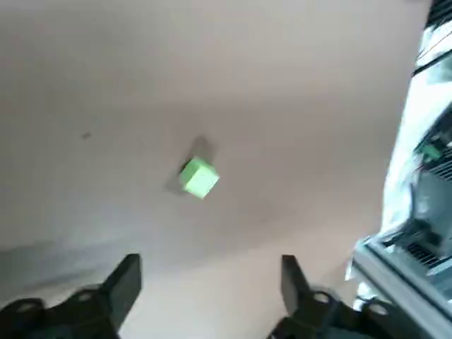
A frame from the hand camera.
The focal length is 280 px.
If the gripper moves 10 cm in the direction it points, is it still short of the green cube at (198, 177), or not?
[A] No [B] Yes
A
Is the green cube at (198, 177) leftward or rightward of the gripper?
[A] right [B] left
B
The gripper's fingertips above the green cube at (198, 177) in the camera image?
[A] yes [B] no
B
